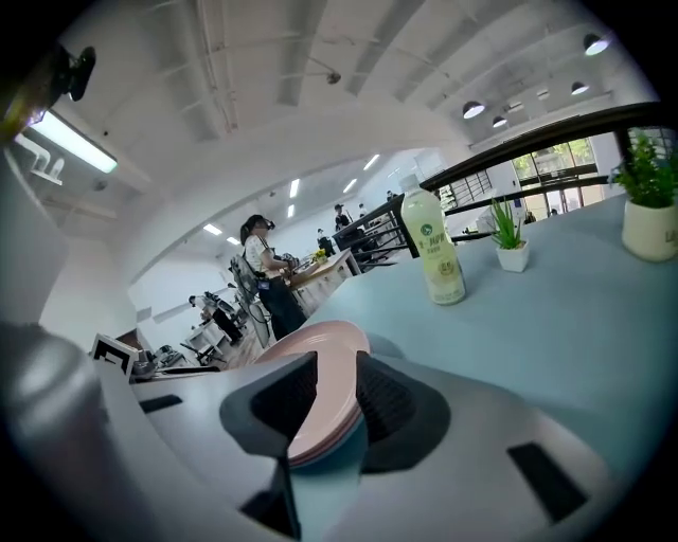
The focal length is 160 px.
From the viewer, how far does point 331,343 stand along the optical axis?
0.973 feet

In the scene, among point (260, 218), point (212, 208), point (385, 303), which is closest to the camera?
point (385, 303)

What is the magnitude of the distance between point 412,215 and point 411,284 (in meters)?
0.21

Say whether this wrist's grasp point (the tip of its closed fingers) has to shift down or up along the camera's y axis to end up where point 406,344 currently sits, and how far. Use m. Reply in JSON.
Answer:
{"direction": "down", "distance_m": 0.055}

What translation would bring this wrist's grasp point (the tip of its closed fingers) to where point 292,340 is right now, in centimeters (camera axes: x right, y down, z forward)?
(-9.2, 9.1, 21.9)

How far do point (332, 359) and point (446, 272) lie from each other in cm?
23.9

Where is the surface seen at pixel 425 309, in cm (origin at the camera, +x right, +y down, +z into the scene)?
(16.0, 6.6, 27.0)

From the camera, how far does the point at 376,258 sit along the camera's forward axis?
318.6cm

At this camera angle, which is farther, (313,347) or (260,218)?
(260,218)

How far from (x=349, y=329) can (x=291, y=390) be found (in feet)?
0.67

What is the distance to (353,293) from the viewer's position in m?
0.52

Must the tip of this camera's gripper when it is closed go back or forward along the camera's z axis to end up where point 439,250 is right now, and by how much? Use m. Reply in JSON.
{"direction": "forward", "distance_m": 0.110}

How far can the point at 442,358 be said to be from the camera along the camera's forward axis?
0.548ft

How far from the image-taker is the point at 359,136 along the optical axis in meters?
2.56

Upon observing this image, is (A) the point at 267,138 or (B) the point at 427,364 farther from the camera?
(A) the point at 267,138

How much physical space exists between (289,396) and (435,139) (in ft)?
19.44

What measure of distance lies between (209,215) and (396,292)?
8.674 feet

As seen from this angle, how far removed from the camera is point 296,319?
1384 millimetres

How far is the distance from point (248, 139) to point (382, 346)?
3179 mm

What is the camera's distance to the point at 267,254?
126.8 centimetres

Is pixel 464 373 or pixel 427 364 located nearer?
pixel 464 373

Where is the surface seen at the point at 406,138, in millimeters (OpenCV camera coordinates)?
(1630, -3284, 2985)

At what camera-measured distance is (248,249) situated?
4.199ft

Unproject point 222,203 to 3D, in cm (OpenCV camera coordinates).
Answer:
(-167.6, -102.3, 190.9)

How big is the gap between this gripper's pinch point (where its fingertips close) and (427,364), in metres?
0.15

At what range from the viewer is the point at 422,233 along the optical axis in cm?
21.7

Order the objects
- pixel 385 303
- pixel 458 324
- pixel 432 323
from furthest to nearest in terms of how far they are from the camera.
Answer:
pixel 385 303 → pixel 432 323 → pixel 458 324
